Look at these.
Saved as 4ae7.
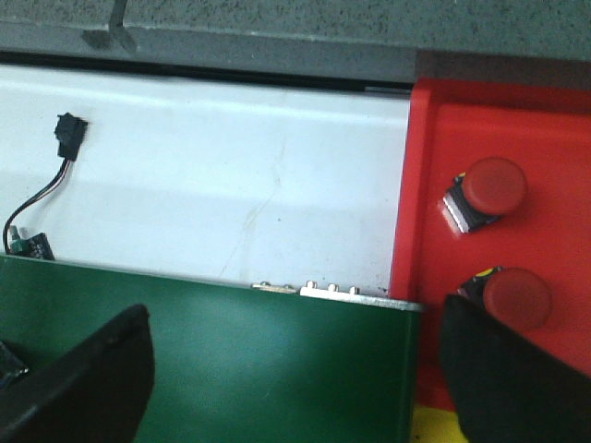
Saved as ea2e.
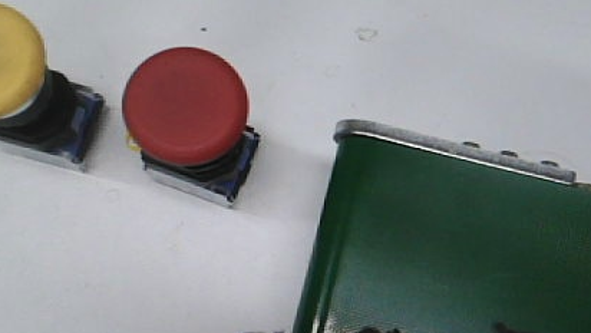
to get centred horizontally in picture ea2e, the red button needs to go right.
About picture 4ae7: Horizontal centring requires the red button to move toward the left.
